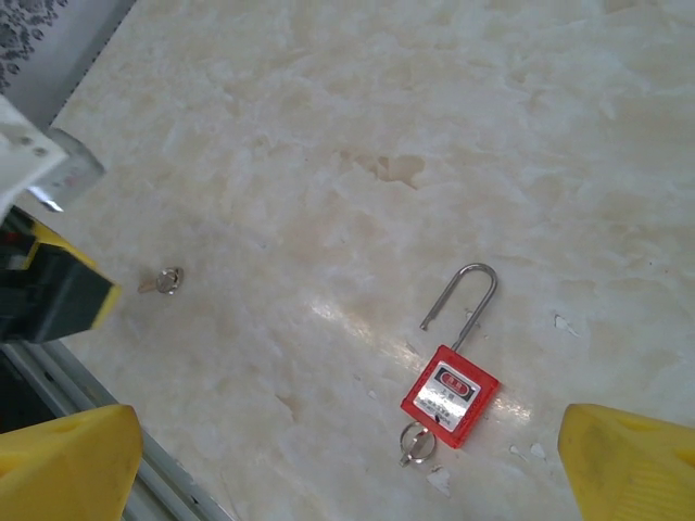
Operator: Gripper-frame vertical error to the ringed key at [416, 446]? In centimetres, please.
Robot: 13.7 down
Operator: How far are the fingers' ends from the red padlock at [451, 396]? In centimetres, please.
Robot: 16.2
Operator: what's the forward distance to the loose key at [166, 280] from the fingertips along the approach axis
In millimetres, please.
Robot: 273
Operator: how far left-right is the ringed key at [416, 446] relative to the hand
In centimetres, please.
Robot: 4.1 right
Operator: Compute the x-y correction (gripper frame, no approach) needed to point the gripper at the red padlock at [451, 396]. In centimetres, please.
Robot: 5.8 right and 9.9 down
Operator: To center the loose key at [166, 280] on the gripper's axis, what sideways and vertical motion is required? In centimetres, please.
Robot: 16.3 left and 10.8 down
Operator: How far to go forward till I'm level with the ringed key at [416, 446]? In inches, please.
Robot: 4.5
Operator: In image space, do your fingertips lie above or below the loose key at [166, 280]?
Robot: below
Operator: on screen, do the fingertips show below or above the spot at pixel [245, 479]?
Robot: above
